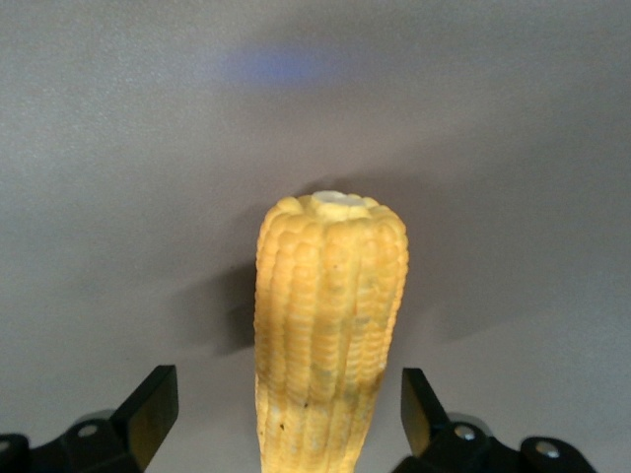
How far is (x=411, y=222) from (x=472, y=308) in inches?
2.14

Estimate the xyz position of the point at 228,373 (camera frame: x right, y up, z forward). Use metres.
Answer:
(-0.043, -0.065, 0.182)

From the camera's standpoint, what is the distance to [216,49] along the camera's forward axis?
0.411 ft

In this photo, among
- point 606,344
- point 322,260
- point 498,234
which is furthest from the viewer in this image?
point 606,344

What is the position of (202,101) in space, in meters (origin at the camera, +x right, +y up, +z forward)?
(-0.040, 0.048, 0.132)

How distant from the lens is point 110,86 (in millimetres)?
128

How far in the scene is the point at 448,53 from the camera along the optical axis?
0.13 meters

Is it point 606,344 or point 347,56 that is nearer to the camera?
point 347,56

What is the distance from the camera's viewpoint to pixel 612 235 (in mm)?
161

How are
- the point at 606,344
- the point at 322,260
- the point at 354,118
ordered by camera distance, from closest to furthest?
the point at 322,260 → the point at 354,118 → the point at 606,344

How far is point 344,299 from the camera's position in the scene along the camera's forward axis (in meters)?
0.12

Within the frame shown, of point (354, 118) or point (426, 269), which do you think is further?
point (426, 269)

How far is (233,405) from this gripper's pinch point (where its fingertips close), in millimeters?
48

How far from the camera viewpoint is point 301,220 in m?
0.12

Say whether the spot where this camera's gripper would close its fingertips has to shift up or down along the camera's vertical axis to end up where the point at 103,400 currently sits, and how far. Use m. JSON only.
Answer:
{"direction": "down", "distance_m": 0.020}

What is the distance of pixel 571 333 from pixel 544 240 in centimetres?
5.6

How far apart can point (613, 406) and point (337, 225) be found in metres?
0.20

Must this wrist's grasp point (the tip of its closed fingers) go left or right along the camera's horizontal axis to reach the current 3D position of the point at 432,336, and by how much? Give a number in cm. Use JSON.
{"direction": "right", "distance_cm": 6.5}

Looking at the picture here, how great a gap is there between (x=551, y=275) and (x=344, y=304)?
10.9cm

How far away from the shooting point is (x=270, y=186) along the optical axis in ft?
0.48

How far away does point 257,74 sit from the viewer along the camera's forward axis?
0.13 metres

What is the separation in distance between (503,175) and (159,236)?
13.8cm

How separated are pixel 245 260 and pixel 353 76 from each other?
0.08 m

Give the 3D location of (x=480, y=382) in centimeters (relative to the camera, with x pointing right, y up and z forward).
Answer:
(8.3, -7.4, 19.3)

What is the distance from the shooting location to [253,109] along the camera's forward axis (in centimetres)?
13.4

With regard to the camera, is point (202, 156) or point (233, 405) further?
point (233, 405)

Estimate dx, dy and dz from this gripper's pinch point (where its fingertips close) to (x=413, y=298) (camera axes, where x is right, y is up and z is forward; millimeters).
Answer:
(53, 33, 6)
